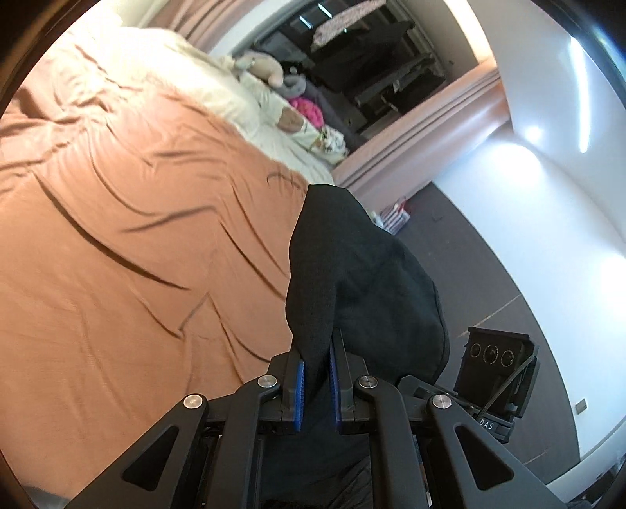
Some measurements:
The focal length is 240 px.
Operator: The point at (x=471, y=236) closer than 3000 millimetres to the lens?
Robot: yes
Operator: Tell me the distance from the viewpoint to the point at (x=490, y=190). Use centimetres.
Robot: 155 centimetres
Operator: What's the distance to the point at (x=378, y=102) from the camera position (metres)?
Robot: 2.03 metres
